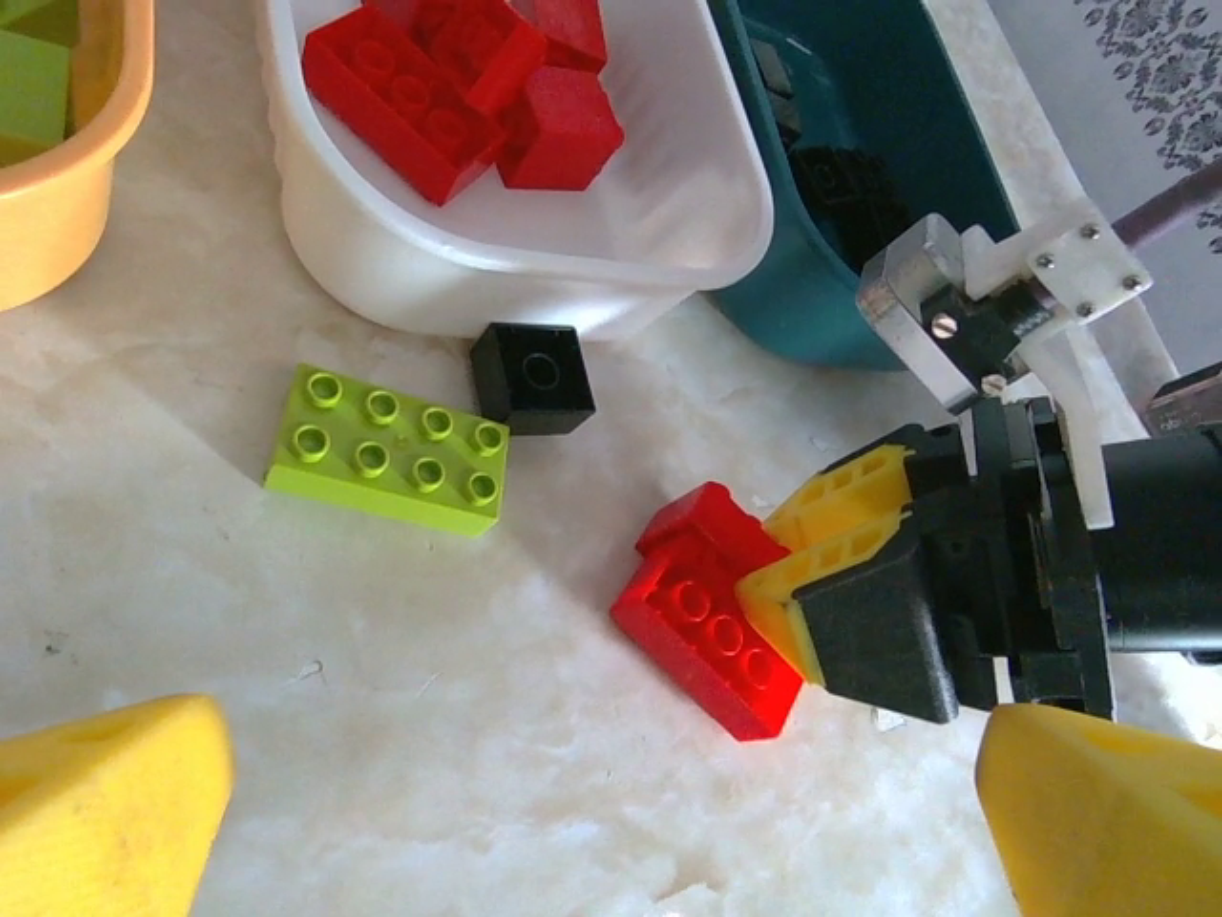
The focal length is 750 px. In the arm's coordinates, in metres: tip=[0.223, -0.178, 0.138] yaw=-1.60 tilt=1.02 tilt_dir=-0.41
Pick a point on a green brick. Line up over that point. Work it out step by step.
Green brick: at (350, 428)
Going straight down, the gripper lands at: (345, 785)
Gap right in the image ~ -0.018 m
Gap up in the image ~ 0.089 m
Image right, in the arm's axes = (cos(yaw), sin(yaw)) = (cos(-1.60), sin(-1.60)) = (-0.029, -1.000)
Image up, in the arm's axes = (-sin(yaw), cos(yaw)) = (1.000, -0.029)
Move = gap right * image right + gap up * image up = -0.018 * (-0.029, -1.000) + 0.089 * (1.000, -0.029) = (0.090, 0.015) m
New position = tip + move = (0.223, -0.178) + (0.090, 0.015) = (0.313, -0.163) m
Length of the move = sqrt(0.090**2 + 0.015**2) = 0.091 m
Already lined up (within 0.02 m)? 0.091 >= 0.02, so no
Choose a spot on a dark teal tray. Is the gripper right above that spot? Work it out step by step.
Dark teal tray: at (871, 77)
Going straight down, the gripper lands at: (345, 785)
Gap right in the image ~ 0.224 m
Gap up in the image ~ 0.373 m
Image right, in the arm's axes = (cos(yaw), sin(yaw)) = (cos(-1.60), sin(-1.60)) = (-0.029, -1.000)
Image up, in the arm's axes = (-sin(yaw), cos(yaw)) = (1.000, -0.029)
Move = gap right * image right + gap up * image up = 0.224 * (-0.029, -1.000) + 0.373 * (1.000, -0.029) = (0.367, -0.235) m
New position = tip + move = (0.223, -0.178) + (0.367, -0.235) = (0.590, -0.413) m
Length of the move = sqrt(0.367**2 + (-0.235)**2) = 0.436 m
Lined up (within 0.02 m)? 0.436 >= 0.02, so no
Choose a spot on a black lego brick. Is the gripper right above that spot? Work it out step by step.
Black lego brick: at (527, 367)
Going straight down, the gripper lands at: (345, 785)
Gap right in the image ~ 0.032 m
Gap up in the image ~ 0.122 m
Image right, in the arm's axes = (cos(yaw), sin(yaw)) = (cos(-1.60), sin(-1.60)) = (-0.029, -1.000)
Image up, in the arm's axes = (-sin(yaw), cos(yaw)) = (1.000, -0.029)
Move = gap right * image right + gap up * image up = 0.032 * (-0.029, -1.000) + 0.122 * (1.000, -0.029) = (0.121, -0.036) m
New position = tip + move = (0.223, -0.178) + (0.121, -0.036) = (0.344, -0.214) m
Length of the move = sqrt(0.121**2 + (-0.036)**2) = 0.126 m
Lined up (within 0.02 m)? 0.126 >= 0.02, so no
